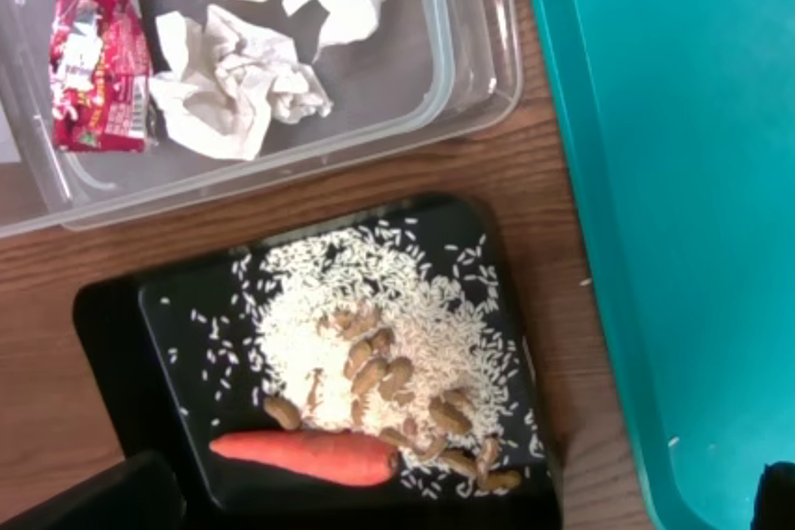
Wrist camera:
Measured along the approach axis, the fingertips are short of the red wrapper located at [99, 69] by 27.2 centimeters.
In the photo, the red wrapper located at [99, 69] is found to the left of the gripper.
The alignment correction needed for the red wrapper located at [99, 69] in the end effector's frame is 20.1 centimeters left and 2.6 centimeters up.
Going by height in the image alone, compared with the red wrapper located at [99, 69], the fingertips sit lower.
